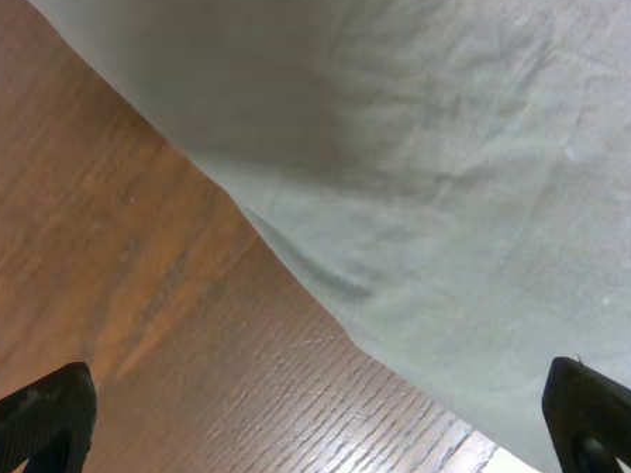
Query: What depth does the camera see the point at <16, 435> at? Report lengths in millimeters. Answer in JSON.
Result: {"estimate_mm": 76}
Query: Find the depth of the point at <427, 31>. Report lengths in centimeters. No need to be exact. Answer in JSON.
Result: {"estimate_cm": 18}
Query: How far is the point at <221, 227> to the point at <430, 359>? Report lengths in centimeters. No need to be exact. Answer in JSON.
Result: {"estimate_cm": 12}
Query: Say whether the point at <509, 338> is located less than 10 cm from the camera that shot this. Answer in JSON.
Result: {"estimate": false}
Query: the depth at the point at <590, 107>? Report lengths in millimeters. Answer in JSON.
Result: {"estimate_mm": 186}
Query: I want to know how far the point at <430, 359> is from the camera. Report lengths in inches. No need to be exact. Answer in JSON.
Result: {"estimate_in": 8}
